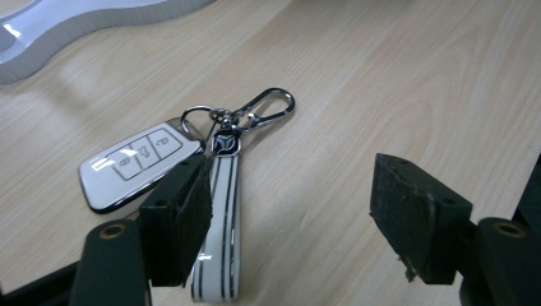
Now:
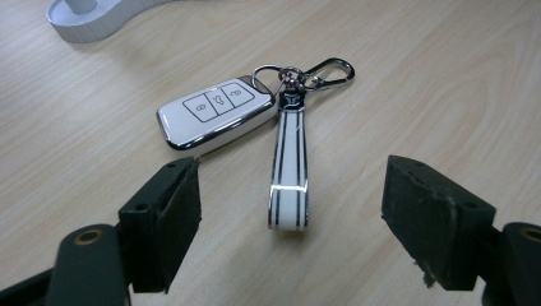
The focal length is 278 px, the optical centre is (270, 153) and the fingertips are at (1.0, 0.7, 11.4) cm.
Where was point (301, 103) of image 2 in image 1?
[235, 146]
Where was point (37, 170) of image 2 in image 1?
out of view
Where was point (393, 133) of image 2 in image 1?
[335, 170]
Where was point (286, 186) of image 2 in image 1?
[210, 256]
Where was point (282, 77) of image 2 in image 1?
[214, 117]
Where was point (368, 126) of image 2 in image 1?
[309, 164]
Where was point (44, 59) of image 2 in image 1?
out of view
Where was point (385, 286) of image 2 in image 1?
out of view
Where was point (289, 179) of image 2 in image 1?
[213, 245]
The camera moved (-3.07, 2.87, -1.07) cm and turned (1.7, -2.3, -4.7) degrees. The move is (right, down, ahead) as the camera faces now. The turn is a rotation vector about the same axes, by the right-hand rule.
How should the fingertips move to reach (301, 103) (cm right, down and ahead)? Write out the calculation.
Match in image 1: (235, 146)
Lens distortion: small
Without the rotation = (235, 146) rotated by (-1.7, 2.3, 4.7) degrees = (247, 152)
Shift in x = 247 − 301 = -54 px
Pixels from centre = 247 − 270 = -23 px
Depth = (focal length × move right − pixels from centre × move ahead) / shift = (278 × (-3.07) − (-23) × (-1.07)) / (-54) = (-853.46 − 24.61) / (-54) = -878.07 / (-54) = 16.3 cm
Right of the camera = (x − centre x) × depth / focal length = (301 − 270) × 16.3 / 278 = 1.8 cm
Down from the camera = (y − centre y) × depth / focal length = (103 − 153) × 16.3 / 278 = -2.9 cm
From the fingertips = (right, down, depth) − fingertips = (1.8, -2.9, 16.3) − (1.0, 0.7, 11.4) = (0.8, -3.6, 4.9) cm
Would the fingertips close on that exact spot? no
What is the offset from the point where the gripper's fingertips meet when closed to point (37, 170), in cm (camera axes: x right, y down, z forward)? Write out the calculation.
Match in image 1: out of view, so can't triangulate
Estimated depth ≈ 16.2 cm
Right of the camera = (x − centre x) × depth / focal length = (37 − 270) × 16.2 / 278 = -13.6 cm
Down from the camera = (y − centre y) × depth / focal length = (170 − 153) × 16.2 / 278 = 1.0 cm
From the fingertips = (right, down, depth) − fingertips = (-13.6, 1.0, 16.2) − (1.0, 0.7, 11.4) = (-14.6, 0.3, 4.8) cm
Would the fingertips close on that exact spot? no
